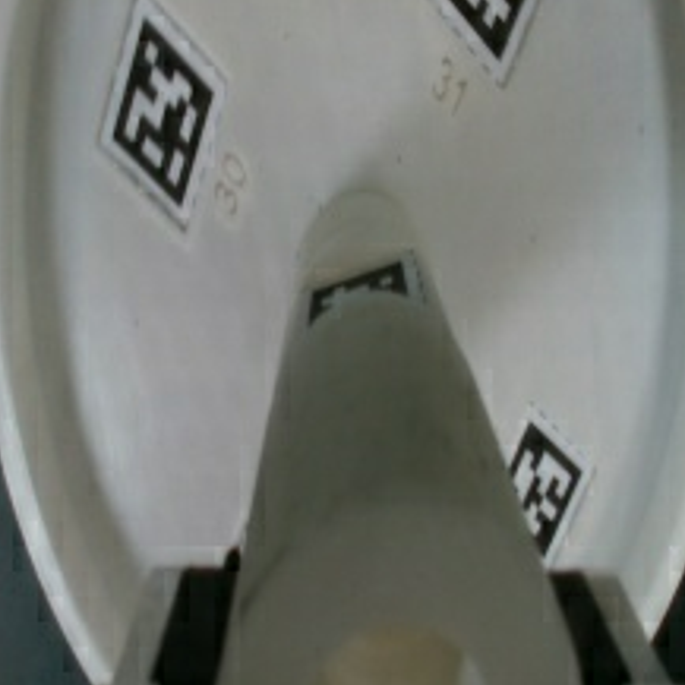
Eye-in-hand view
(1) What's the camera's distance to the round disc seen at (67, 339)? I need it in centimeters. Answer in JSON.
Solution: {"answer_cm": 14.2}
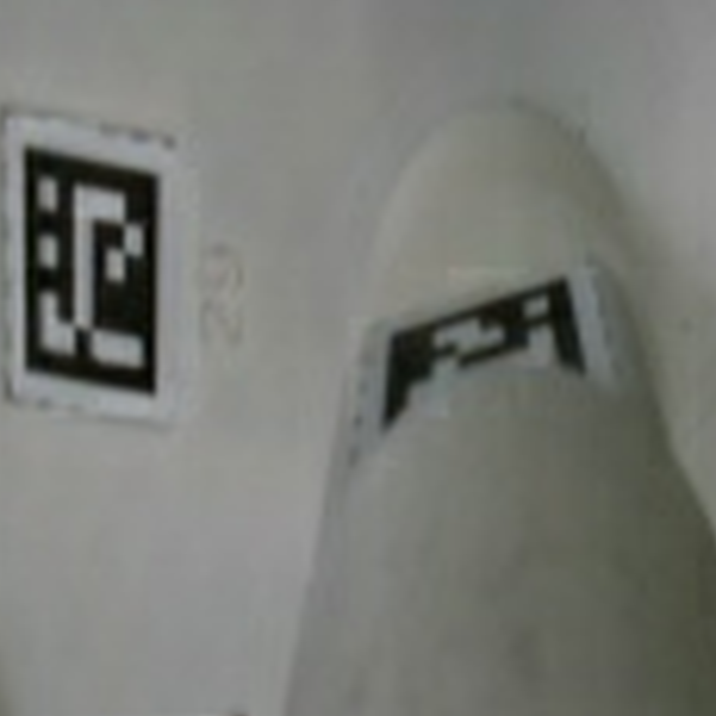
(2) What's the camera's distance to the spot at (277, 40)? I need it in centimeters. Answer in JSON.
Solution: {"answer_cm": 14.1}
